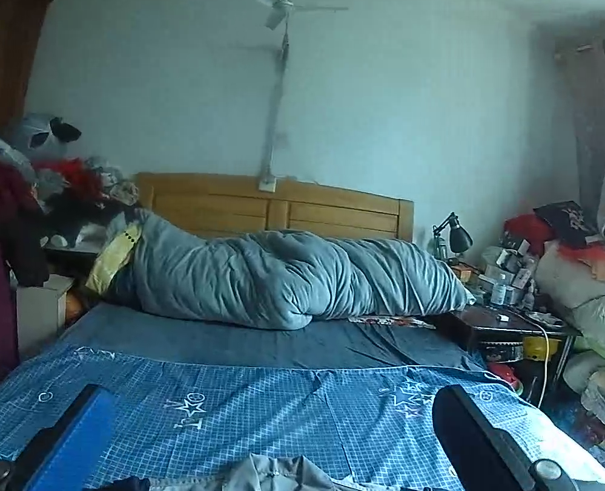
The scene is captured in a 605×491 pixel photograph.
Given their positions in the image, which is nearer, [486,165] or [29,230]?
[29,230]

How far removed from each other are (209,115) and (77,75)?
36.35 inches

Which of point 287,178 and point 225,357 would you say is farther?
point 287,178

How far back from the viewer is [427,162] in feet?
6.792

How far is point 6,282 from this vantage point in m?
0.999

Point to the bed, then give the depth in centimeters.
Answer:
(277, 406), 77.2 centimeters

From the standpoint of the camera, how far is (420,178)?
81.89 inches

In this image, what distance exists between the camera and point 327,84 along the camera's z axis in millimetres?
2004

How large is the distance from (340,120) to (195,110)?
806 mm

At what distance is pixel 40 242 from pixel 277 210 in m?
1.191

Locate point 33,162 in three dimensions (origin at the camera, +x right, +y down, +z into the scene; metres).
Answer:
(-1.356, -0.482, 1.511)

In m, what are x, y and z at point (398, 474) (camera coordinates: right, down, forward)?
(0.187, 0.411, 0.568)

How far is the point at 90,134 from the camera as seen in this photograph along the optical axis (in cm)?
186.0

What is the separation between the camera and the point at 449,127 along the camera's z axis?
6.695 feet

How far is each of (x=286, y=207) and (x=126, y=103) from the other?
1125mm

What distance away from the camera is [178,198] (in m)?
1.912

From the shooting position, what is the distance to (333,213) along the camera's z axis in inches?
79.91

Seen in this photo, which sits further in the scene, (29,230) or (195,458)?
(29,230)
